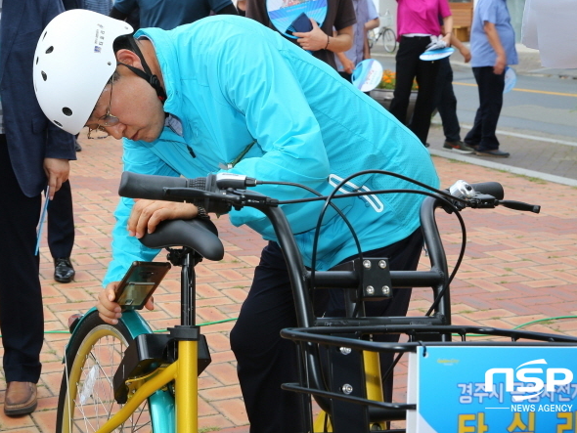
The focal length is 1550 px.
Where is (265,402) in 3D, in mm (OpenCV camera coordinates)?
(-71, 572, 4781)

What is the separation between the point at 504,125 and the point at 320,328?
20.0 meters

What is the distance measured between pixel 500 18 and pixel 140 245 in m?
12.5

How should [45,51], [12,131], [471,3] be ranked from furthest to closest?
[471,3] → [12,131] → [45,51]

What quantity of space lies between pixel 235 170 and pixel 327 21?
816cm

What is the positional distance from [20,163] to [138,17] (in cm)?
690

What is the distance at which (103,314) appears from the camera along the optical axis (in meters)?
4.25

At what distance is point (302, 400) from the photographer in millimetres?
2778

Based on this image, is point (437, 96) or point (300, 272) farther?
point (437, 96)

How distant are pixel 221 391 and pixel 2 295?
1121 millimetres

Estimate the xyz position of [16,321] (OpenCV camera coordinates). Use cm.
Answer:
(-113, 43, 644)

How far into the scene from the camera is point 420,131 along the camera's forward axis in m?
16.5

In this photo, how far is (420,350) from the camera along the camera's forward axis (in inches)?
95.1

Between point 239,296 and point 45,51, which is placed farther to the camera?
point 239,296

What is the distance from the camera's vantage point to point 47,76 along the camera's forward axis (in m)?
3.88

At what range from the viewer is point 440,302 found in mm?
3251

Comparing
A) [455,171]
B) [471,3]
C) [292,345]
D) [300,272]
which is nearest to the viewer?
[300,272]

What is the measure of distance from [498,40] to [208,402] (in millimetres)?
10252

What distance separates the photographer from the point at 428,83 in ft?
53.0

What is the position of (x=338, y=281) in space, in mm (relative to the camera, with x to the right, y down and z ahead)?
(101, 132, 3118)

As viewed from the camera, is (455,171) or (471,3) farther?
(471,3)

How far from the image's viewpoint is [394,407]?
2402 millimetres

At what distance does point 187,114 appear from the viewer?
4218 mm
